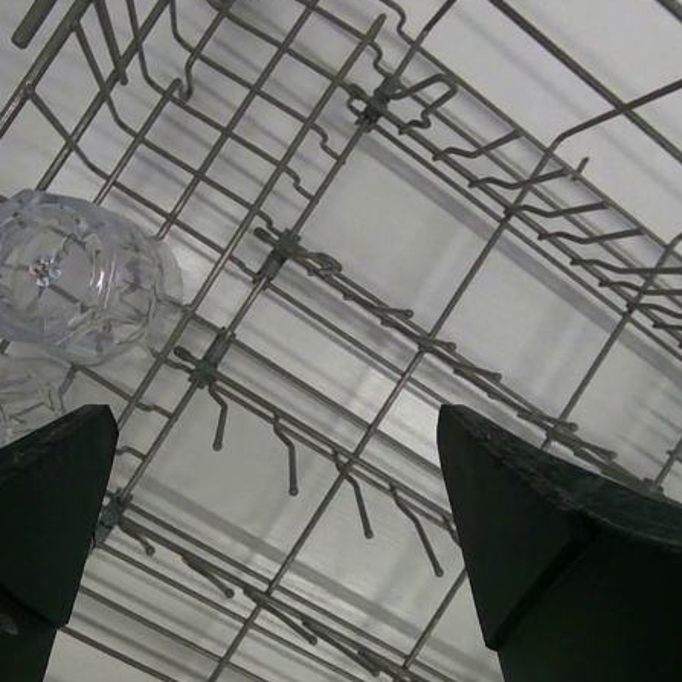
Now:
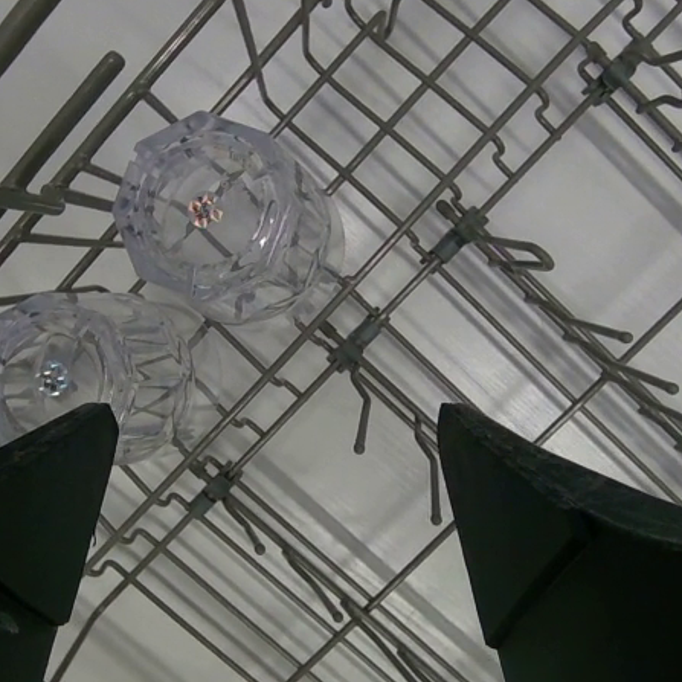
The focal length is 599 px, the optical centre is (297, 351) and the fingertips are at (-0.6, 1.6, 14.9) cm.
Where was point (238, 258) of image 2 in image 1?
[81, 304]
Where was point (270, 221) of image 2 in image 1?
[101, 270]
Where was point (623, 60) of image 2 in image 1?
[377, 95]
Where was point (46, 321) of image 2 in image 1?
out of view
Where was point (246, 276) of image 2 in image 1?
[91, 319]
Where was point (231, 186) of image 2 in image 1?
[70, 245]
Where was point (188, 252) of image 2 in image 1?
[43, 308]
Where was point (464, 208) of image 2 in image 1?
[279, 230]
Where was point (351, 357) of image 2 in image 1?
[207, 373]
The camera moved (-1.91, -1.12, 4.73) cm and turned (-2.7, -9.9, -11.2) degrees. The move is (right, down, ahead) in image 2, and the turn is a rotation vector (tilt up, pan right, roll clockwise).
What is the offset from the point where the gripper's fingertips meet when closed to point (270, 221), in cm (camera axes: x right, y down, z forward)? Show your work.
Same point in image 1: (101, 270)
Lens distortion: small
Without the rotation = (101, 270) rotated by (2.7, 9.9, 11.2) degrees = (230, 219)
Disparity in x = 230 - 270 = -40 px
Pixels from centre = 230 - 297 = -67 px
Depth = (focal length × move right - pixels from centre × move ahead) / disparity = (599 × (-1.91) - (-67) × 4.73) / (-40) = (-1144.09 - (-316.91)) / (-40) = -827.18 / (-40) = 20.7 cm
Right of the camera = (x - centre x) × depth / focal length = (270 - 297) × 20.7 / 599 = -0.9 cm
Down from the camera = (y - centre y) × depth / focal length = (221 - 351) × 20.7 / 599 = -4.5 cm
Offset = (right, down, depth) - fingertips = (-0.9, -4.5, 20.7) - (-0.6, 1.6, 14.9) = (-0.3, -6.1, 5.8) cm
If I closed now, would that point be between the fingertips? no
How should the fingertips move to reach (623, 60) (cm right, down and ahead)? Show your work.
Same point in image 1: (377, 95)
Lens distortion: small
Without the rotation = (377, 95) rotated by (2.7, 9.9, 11.2) degrees = (544, 80)
Disparity in x = 544 - 623 = -79 px
Pixels from centre = 544 - 297 = 247 px
Depth = (focal length × move right - pixels from centre × move ahead) / disparity = (599 × (-1.91) - 247 × 4.73) / (-79) = (-1144.09 - 1168.31) / (-79) = -2312.4 / (-79) = 29.3 cm
Right of the camera ≈ 16.2 cm
Down from the camera ≈ -14.4 cm
Offset = (right, down, depth) - fingertips = (16.2, -14.4, 29.3) - (-0.6, 1.6, 14.9) = (16.8, -16.0, 14.4) cm
If I closed now, would that point be between the fingertips? no
